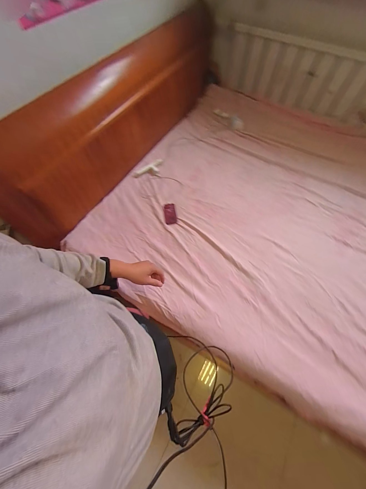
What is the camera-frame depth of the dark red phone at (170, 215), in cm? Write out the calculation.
Edge pixels: (168, 203), (171, 224)
Actual size across the view ≈ 13.4 cm
Apparent size = √((171 - 168)² + (224 - 203)²) = 21 px
Focal length ≈ 210 px
Depth = focal length · actual size / apparent size = 210 · 13.4 / 21 = 134.0 cm
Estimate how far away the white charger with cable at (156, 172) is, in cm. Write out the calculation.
Edge pixels: (132, 176), (182, 183)
Actual size across the view ≈ 34.4 cm
Apparent size = √((182 - 132)² + (183 - 176)²) = 50 px
Depth = focal length · actual size / apparent size = 210 · 34.4 / 50 = 144.5 cm
